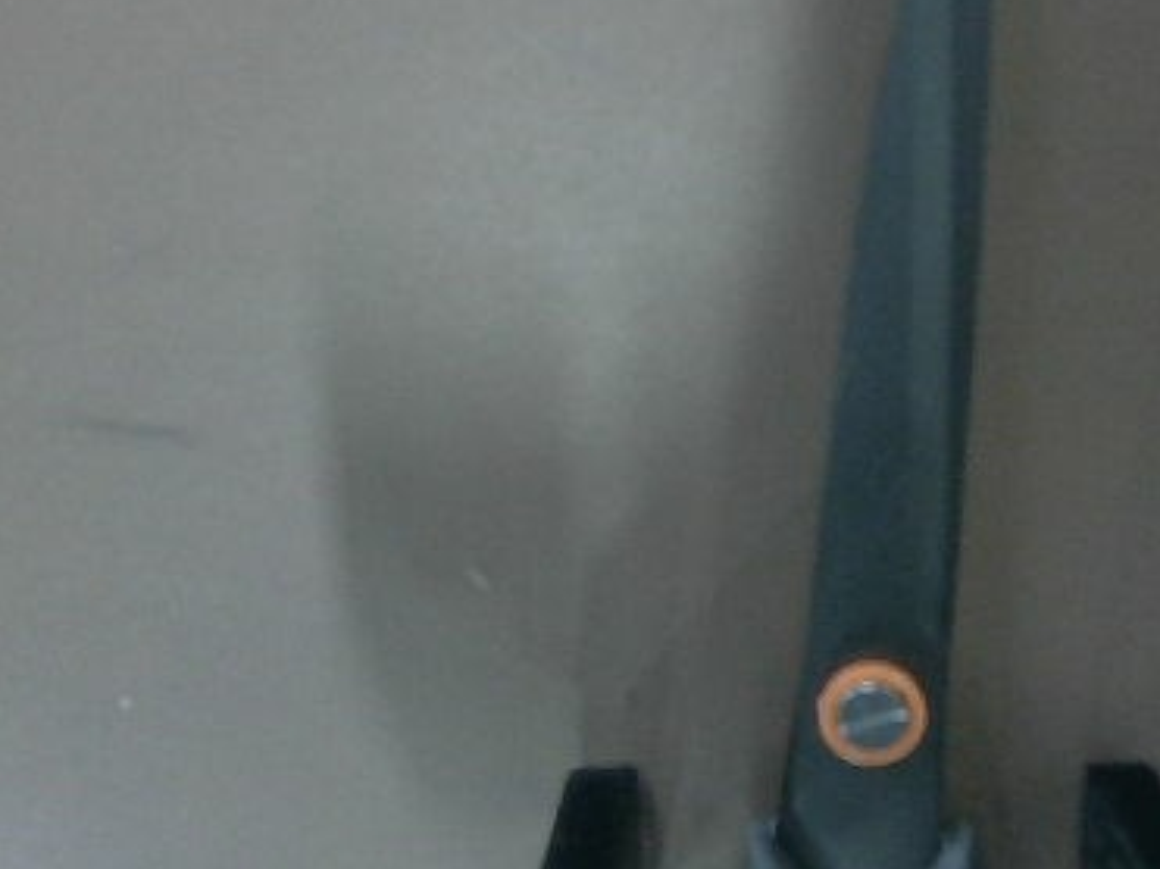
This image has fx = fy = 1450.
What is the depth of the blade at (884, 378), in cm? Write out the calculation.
Actual size ≈ 1.2 cm
Endpoints: (838, 376), (966, 384)
Size in pixels = √((966 - 838)² + (384 - 376)²) = 128 px
Depth = focal length × actual size / size in pixels = 1450 × 1.2 / 128 = 13.6 cm
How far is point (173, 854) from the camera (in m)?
0.16
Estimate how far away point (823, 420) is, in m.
0.14
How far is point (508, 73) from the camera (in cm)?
13.5
